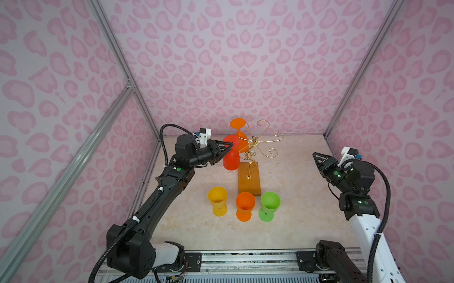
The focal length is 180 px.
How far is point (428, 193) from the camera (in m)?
0.64
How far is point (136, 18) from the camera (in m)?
0.75
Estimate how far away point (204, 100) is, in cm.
105.6
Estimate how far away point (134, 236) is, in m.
0.40
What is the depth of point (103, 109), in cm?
77.2
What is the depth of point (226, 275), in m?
0.72
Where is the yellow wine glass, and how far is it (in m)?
(217, 195), 0.833 m
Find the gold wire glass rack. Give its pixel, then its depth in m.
(255, 140), 0.765 m
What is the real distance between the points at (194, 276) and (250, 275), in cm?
22.8
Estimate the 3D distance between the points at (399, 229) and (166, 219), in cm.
103.5
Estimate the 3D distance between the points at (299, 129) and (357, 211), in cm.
81.0
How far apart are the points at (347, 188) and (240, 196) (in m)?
0.40
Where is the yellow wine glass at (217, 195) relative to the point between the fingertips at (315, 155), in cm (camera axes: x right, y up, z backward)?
-41.2, -19.4, -10.1
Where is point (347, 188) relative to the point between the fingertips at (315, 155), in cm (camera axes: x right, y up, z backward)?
3.4, -10.5, 15.3
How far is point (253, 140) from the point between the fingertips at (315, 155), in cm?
26.3
